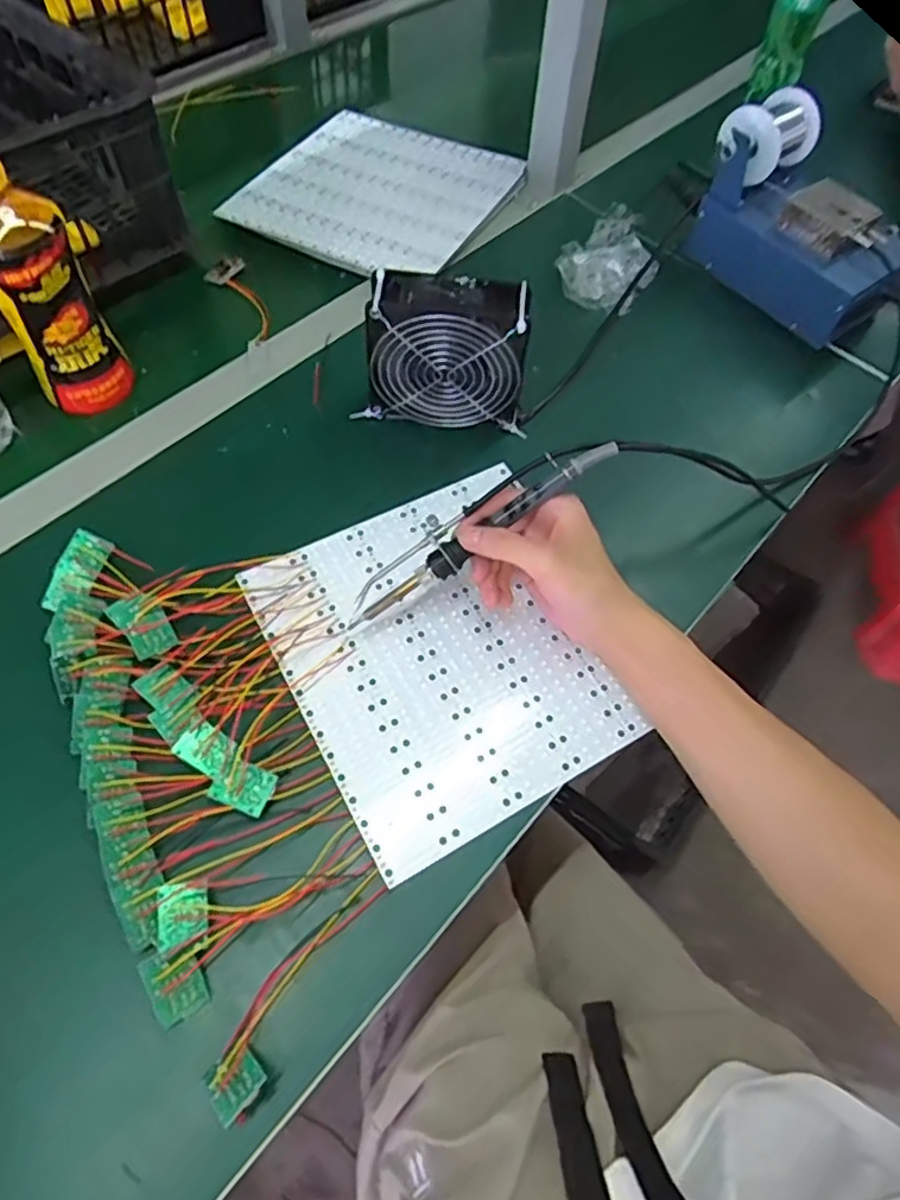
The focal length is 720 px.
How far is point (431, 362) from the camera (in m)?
0.534
